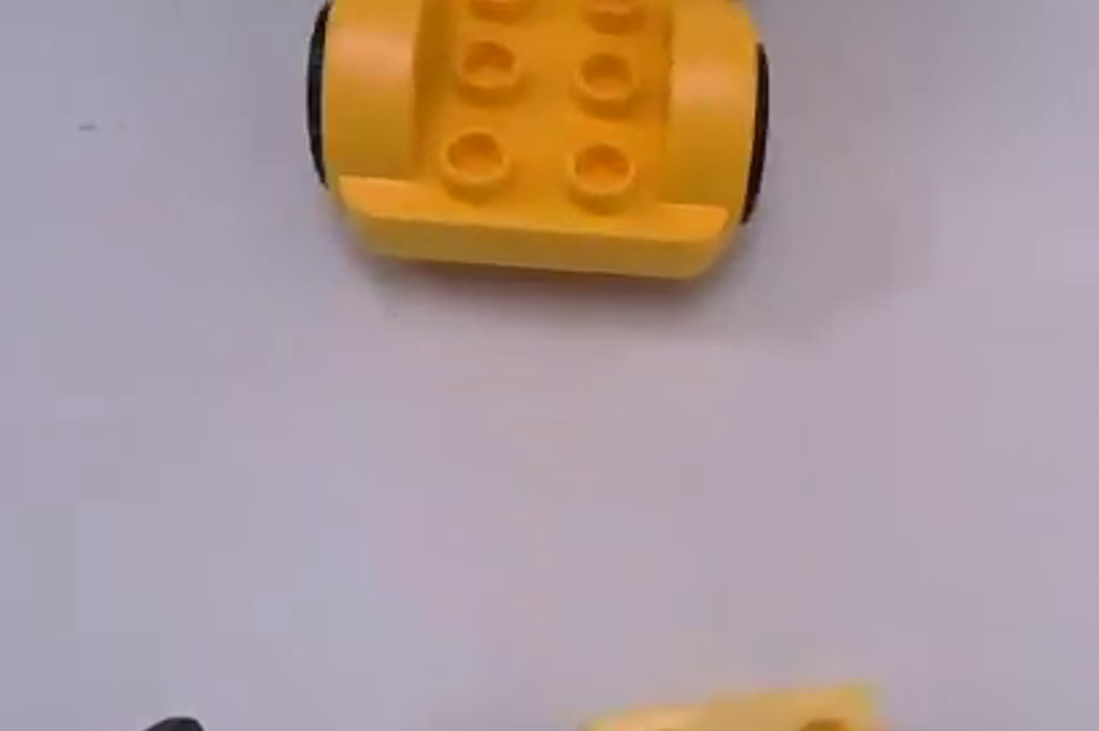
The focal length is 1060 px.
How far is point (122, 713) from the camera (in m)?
0.122
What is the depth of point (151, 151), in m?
0.156
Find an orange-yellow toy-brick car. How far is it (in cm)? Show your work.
Position in the image: (538, 81)
Edges: (329, 4), (737, 4)
Span in the image = 737 - 329 = 408 px
Actual span ≈ 5.5 cm
Distance from the camera = focal length × actual span / span in the image = 1060 × 5.5 / 408 = 14.3 cm
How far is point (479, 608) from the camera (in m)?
0.133
